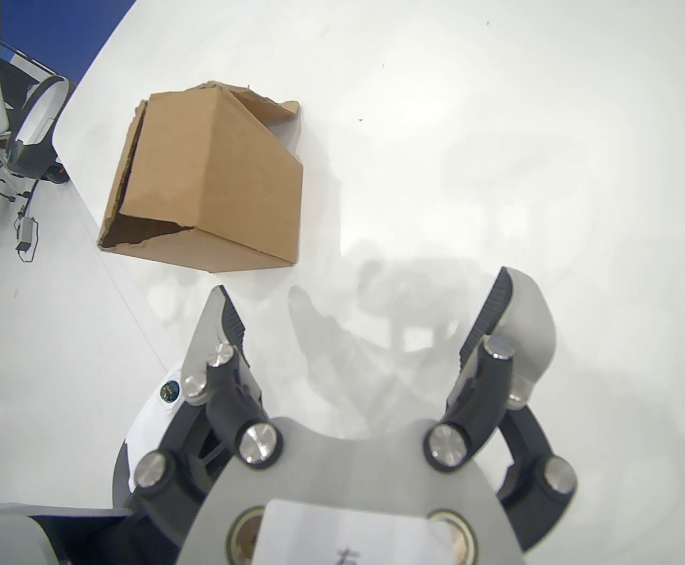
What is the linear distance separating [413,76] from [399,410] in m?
0.22

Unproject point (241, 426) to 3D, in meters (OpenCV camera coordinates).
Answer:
(-0.028, 0.039, 0.063)

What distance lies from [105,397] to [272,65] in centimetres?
159.5

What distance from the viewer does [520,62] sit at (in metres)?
0.16

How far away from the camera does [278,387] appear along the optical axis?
0.17 metres

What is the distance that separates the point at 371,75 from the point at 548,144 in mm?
134

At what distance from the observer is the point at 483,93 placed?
16.4 cm

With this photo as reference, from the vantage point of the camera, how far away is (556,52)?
0.506ft

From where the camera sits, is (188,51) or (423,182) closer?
(423,182)

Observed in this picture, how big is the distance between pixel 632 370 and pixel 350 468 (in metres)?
0.15

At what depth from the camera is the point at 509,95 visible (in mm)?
159

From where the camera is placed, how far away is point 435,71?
177 millimetres

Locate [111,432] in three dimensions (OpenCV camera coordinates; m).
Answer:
(-1.104, 0.732, 1.051)

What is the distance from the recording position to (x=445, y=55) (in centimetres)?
17.7

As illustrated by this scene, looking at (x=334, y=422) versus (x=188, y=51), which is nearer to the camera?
(x=334, y=422)

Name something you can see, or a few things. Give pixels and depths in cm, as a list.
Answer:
- carton (213, 176): 11.9 cm

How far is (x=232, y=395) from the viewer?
0.229 feet

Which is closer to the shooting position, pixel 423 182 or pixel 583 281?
pixel 583 281
